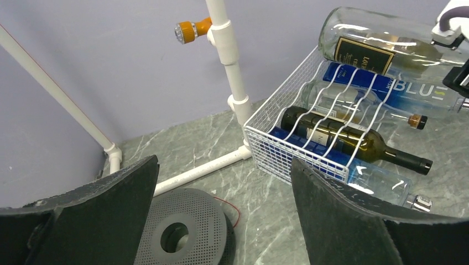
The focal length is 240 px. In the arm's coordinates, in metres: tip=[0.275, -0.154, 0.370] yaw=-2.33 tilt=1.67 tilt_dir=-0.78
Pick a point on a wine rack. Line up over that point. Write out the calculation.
Wine rack: at (274, 152)
Where the gripper would land: below the image
Gap right in the image ≈ 0.031 m
Gap up in the image ≈ 0.210 m
Image right, in the arm's axes = (cos(yaw), sin(yaw)) = (cos(-2.33), sin(-2.33)) = (-0.688, -0.725)
Image up, in the arm's axes = (-sin(yaw), cos(yaw)) = (0.725, -0.688)
Move = gap right · image right + gap up · image up = 0.031 · (-0.688, -0.725) + 0.210 · (0.725, -0.688) = (0.131, -0.167) m
New position = tip + move = (0.275, -0.154) + (0.131, -0.167) = (0.406, -0.321) m
Length of the move = √(0.131² + (-0.167)²) = 0.212 m
Already lined up (within 0.02 m)? 0.212 ≥ 0.02, so no
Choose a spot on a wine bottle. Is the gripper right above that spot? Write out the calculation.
Wine bottle: at (371, 41)
Where the gripper would land: below the image
Gap right in the image ≈ 0.191 m
Gap up in the image ≈ 0.245 m
Image right, in the arm's axes = (cos(yaw), sin(yaw)) = (cos(-2.33), sin(-2.33)) = (-0.688, -0.725)
Image up, in the arm's axes = (-sin(yaw), cos(yaw)) = (0.725, -0.688)
Move = gap right · image right + gap up · image up = 0.191 · (-0.688, -0.725) + 0.245 · (0.725, -0.688) = (0.046, -0.307) m
New position = tip + move = (0.275, -0.154) + (0.046, -0.307) = (0.321, -0.461) m
Length of the move = √(0.046² + (-0.307)²) = 0.310 m
Lined up (within 0.02 m)? 0.310 ≥ 0.02, so no
